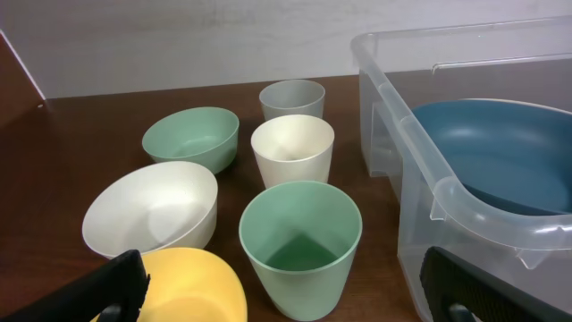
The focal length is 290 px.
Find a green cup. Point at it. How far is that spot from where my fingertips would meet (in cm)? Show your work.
Where the fingertips would meet: at (284, 264), depth ~ 9.5 cm
Green cup: at (300, 220), depth ~ 23.2 cm
Forward = object depth - fingertip depth = 23.2 - 9.5 = 13.7 cm
Right of the fingertips ~ 1.2 cm
Down from the fingertips ~ 1.3 cm
Total distance = sqrt(forward**2 + right**2 + down**2) = sqrt(13.7**2 + 1.2**2 + 1.3**2) = 13.8 cm
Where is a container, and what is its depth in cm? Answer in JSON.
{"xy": [503, 61], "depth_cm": 31.9}
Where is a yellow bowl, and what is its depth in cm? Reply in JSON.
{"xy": [195, 293], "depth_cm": 23.3}
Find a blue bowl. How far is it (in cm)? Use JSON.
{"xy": [501, 139], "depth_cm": 32.7}
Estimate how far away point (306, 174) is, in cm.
24.9
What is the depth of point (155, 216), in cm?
30.8
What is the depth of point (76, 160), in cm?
42.3
